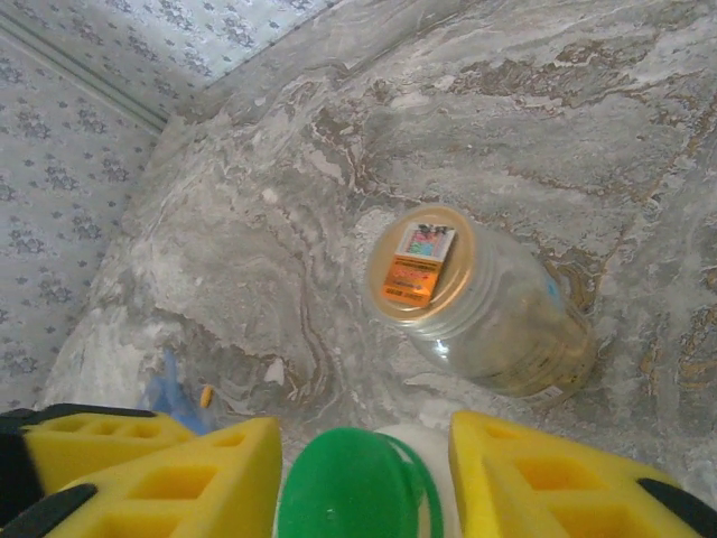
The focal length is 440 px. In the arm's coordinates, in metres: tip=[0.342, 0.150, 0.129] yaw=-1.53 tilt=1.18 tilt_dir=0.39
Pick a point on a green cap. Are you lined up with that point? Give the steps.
Green cap: at (347, 488)
Spot straight below the gripper: (402, 446)
Error right in the image ≈ -0.013 m
Error up in the image ≈ -0.007 m
Image right, in the arm's axes = (cos(yaw), sin(yaw)) = (cos(-1.53), sin(-1.53)) = (0.041, -0.999)
Image up, in the arm's axes = (-sin(yaw), cos(yaw)) = (0.999, 0.041)
Move = error right * image right + error up * image up = -0.013 * (0.041, -0.999) + (-0.007) * (0.999, 0.041) = (-0.008, 0.013) m
Target = tip + move = (0.342, 0.150) + (-0.008, 0.013) = (0.334, 0.163) m
Length of the move = sqrt((-0.008)^2 + 0.013^2) = 0.015 m
Lined up (within 0.02 m)? 0.015 < 0.02, so yes
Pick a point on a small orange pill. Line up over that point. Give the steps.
Small orange pill: at (206, 395)
Spot straight below the gripper: (402, 446)
Error right in the image ≈ -0.244 m
Error up in the image ≈ 0.092 m
Image right, in the arm's axes = (cos(yaw), sin(yaw)) = (cos(-1.53), sin(-1.53)) = (0.041, -0.999)
Image up, in the arm's axes = (-sin(yaw), cos(yaw)) = (0.999, 0.041)
Move = error right * image right + error up * image up = -0.244 * (0.041, -0.999) + 0.092 * (0.999, 0.041) = (0.082, 0.248) m
Target = tip + move = (0.342, 0.150) + (0.082, 0.248) = (0.424, 0.398) m
Length of the move = sqrt(0.082^2 + 0.248^2) = 0.261 m
Already lined up (within 0.02 m)? 0.261 >= 0.02, so no
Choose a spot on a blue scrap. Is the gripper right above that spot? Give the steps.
Blue scrap: at (169, 388)
Spot straight below the gripper: (402, 446)
Error right in the image ≈ -0.268 m
Error up in the image ≈ 0.098 m
Image right, in the arm's axes = (cos(yaw), sin(yaw)) = (cos(-1.53), sin(-1.53)) = (0.041, -0.999)
Image up, in the arm's axes = (-sin(yaw), cos(yaw)) = (0.999, 0.041)
Move = error right * image right + error up * image up = -0.268 * (0.041, -0.999) + 0.098 * (0.999, 0.041) = (0.087, 0.272) m
Target = tip + move = (0.342, 0.150) + (0.087, 0.272) = (0.429, 0.422) m
Length of the move = sqrt(0.087^2 + 0.272^2) = 0.286 m
Lined up (within 0.02 m)? 0.286 >= 0.02, so no
